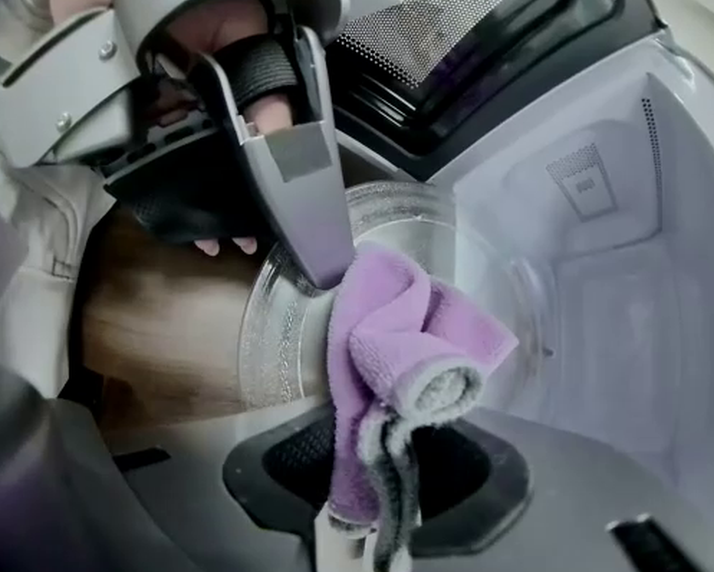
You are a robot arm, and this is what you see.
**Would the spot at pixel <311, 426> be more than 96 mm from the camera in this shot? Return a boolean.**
False

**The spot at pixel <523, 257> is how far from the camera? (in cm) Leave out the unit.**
22.0

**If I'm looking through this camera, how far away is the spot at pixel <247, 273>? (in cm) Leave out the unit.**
14.8

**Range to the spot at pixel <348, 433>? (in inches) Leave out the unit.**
3.2

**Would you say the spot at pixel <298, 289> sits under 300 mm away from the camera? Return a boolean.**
True

